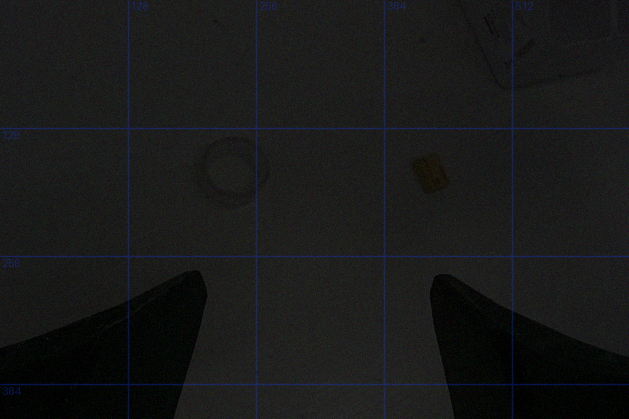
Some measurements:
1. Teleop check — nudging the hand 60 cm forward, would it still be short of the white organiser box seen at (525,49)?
nope
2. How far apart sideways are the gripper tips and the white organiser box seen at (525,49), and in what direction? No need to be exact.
Looks like 19 cm to the right.
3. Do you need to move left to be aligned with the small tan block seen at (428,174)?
nope
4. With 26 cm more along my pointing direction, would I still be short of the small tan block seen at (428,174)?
nope
